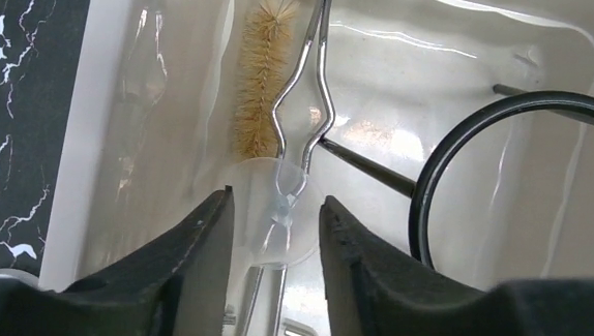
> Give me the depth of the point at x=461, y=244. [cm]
26.4 cm.
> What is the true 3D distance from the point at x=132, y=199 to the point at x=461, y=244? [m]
0.192 m.
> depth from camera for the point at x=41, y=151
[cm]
25.6 cm.
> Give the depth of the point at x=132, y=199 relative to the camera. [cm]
14.7 cm.
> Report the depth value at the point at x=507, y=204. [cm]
25.8 cm.
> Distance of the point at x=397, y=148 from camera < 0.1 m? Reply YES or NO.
NO.
